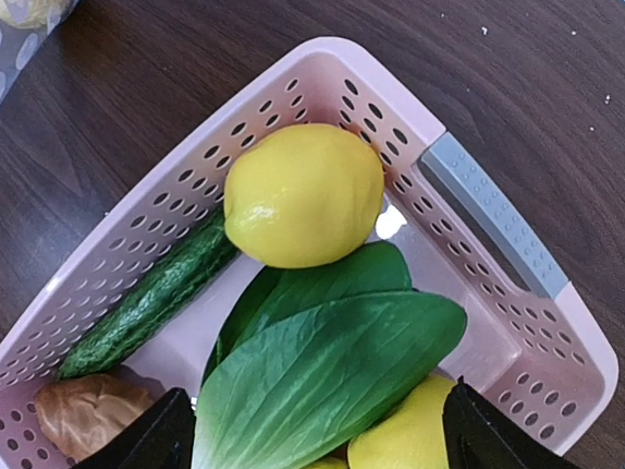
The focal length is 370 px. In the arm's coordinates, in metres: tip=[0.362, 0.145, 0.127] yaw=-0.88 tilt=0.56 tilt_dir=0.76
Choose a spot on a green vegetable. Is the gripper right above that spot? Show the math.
Green vegetable: at (320, 375)
Where the gripper would land: (323, 365)
Offset right in the image ~ -0.001 m
Offset up in the image ~ -0.004 m
Image right, in the arm's axes = (cos(yaw), sin(yaw)) = (cos(-0.88), sin(-0.88)) = (0.637, -0.771)
Image up, in the arm's axes = (-sin(yaw), cos(yaw)) = (0.771, 0.637)
Move = offset right * image right + offset up * image up = -0.001 * (0.637, -0.771) + (-0.004) * (0.771, 0.637) = (-0.004, -0.002) m
New position = tip + move = (0.362, 0.145) + (-0.004, -0.002) = (0.358, 0.143) m
Distance to move = sqrt((-0.004)**2 + (-0.002)**2) = 0.004 m
Lined up (within 0.02 m)? 0.004 < 0.02, so yes
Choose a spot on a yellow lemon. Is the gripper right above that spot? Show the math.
Yellow lemon: at (303, 193)
Where the gripper would land: (323, 365)
Offset right in the image ~ -0.006 m
Offset up in the image ~ 0.070 m
Image right, in the arm's axes = (cos(yaw), sin(yaw)) = (cos(-0.88), sin(-0.88)) = (0.637, -0.771)
Image up, in the arm's axes = (-sin(yaw), cos(yaw)) = (0.771, 0.637)
Move = offset right * image right + offset up * image up = -0.006 * (0.637, -0.771) + 0.070 * (0.771, 0.637) = (0.050, 0.049) m
New position = tip + move = (0.362, 0.145) + (0.050, 0.049) = (0.412, 0.194) m
Distance to move = sqrt(0.050**2 + 0.049**2) = 0.070 m
Lined up (within 0.02 m)? 0.070 >= 0.02, so no
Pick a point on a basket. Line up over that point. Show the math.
Basket: at (536, 353)
Where the gripper would land: (323, 365)
Offset right in the image ~ 0.121 m
Offset up in the image ~ -0.015 m (as if seen from straight overhead; perspective puts the point's pixel above the landing spot)
Image right, in the arm's axes = (cos(yaw), sin(yaw)) = (cos(-0.88), sin(-0.88)) = (0.637, -0.771)
Image up, in the arm's axes = (-sin(yaw), cos(yaw)) = (0.771, 0.637)
Move = offset right * image right + offset up * image up = 0.121 * (0.637, -0.771) + (-0.015) * (0.771, 0.637) = (0.066, -0.103) m
New position = tip + move = (0.362, 0.145) + (0.066, -0.103) = (0.428, 0.042) m
Distance to move = sqrt(0.066**2 + (-0.103)**2) = 0.122 m
Lined up before moving (within 0.02 m)? 0.122 >= 0.02, so no
